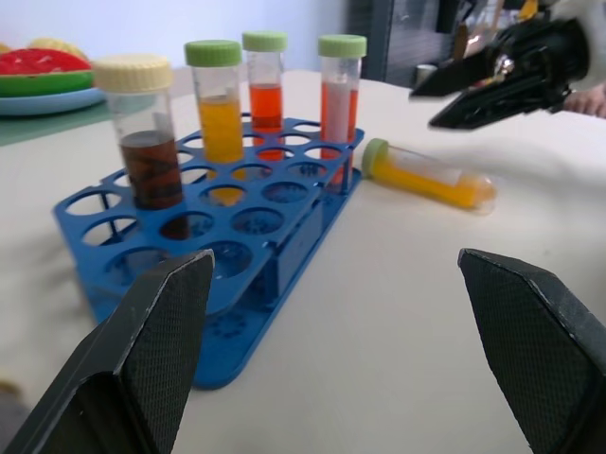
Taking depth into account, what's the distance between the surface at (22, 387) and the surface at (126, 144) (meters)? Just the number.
0.118

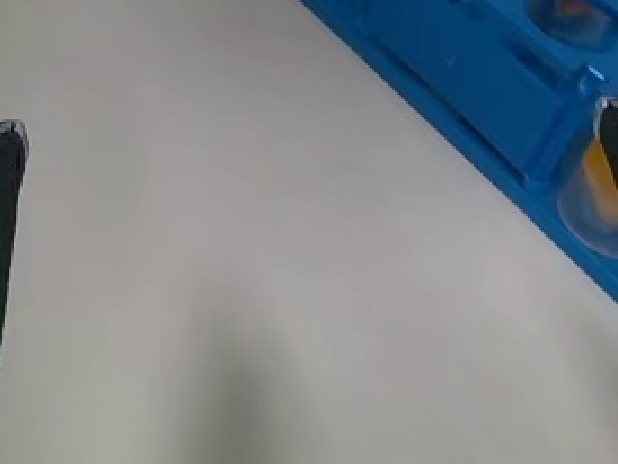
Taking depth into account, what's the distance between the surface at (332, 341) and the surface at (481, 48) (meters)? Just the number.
0.088

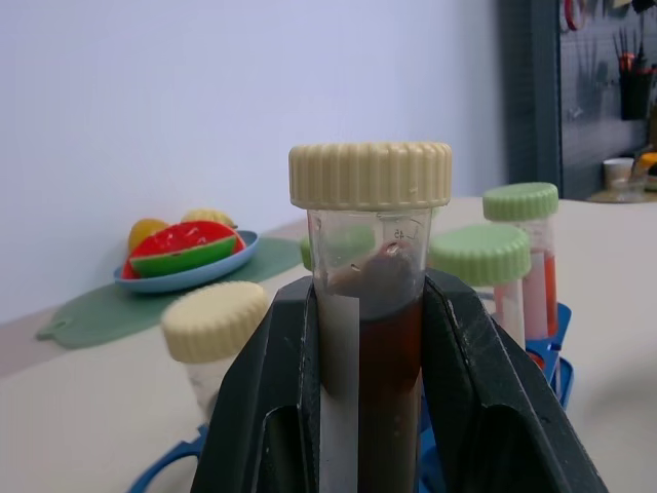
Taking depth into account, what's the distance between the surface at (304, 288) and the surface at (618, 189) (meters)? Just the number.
1.571

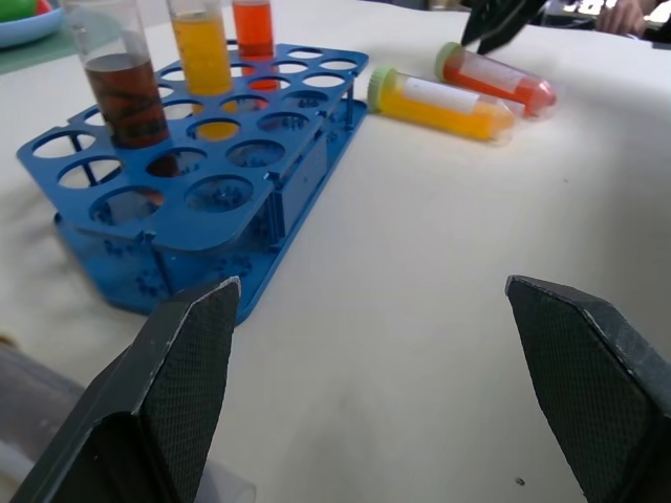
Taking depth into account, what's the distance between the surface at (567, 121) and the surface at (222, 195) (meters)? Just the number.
0.296

